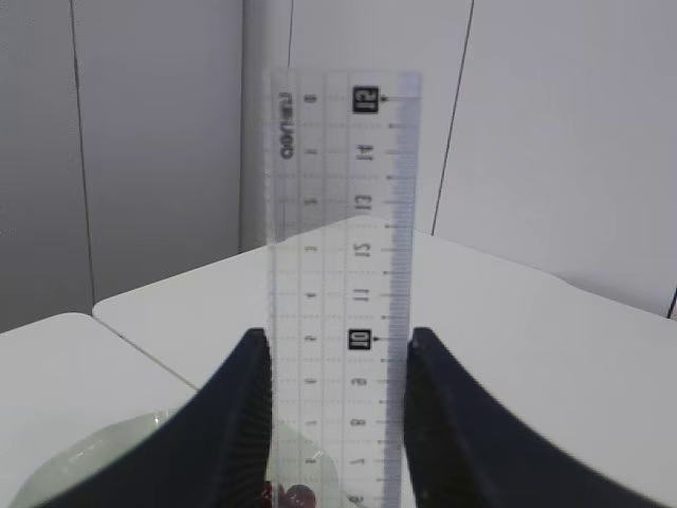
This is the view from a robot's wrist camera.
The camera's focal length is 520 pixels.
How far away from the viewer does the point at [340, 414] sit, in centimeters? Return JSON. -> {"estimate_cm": 11.6}
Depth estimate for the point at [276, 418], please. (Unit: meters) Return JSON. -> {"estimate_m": 0.119}
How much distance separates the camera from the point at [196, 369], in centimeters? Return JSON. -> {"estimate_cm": 56.2}
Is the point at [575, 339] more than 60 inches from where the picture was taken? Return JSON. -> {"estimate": false}
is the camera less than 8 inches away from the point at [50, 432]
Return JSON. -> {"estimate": false}
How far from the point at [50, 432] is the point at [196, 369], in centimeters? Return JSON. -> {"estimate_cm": 14.5}
